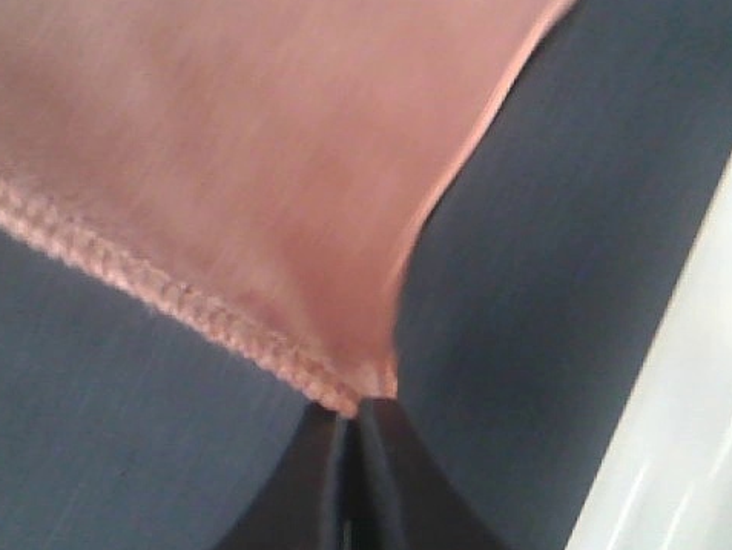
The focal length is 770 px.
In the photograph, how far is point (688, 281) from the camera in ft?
0.986

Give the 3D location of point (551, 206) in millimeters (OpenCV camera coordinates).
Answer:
(72, -26, 298)

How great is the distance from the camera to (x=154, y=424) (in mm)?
278

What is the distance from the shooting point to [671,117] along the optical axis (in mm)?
302

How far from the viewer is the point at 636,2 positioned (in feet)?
0.996

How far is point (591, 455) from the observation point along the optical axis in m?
0.296

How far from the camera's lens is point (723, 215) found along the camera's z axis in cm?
30.2

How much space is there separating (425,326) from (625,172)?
0.098m

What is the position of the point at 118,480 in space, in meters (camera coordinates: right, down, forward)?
(-0.089, 0.073, 0.276)

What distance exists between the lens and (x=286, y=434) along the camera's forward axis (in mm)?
283

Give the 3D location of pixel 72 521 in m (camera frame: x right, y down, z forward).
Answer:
(-0.104, 0.087, 0.274)

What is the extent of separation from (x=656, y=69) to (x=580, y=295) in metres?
0.093

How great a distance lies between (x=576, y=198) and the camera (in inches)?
11.77

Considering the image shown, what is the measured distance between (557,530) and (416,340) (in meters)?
0.088

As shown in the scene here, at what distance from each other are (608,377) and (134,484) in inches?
7.10

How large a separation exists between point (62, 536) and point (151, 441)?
0.044m

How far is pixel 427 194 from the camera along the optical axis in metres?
0.289
